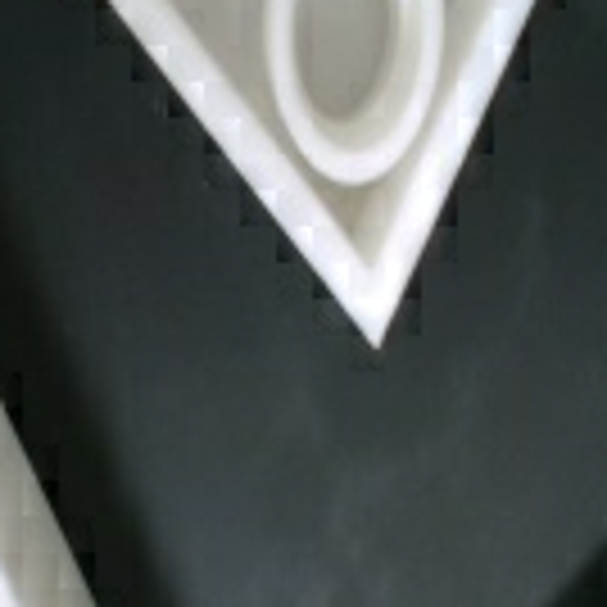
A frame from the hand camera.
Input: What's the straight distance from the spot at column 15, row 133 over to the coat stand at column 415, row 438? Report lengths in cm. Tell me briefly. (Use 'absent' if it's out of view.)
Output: absent
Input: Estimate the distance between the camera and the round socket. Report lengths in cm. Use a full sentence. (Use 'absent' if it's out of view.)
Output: The distance from the camera to the round socket comes out to 16.2 cm.
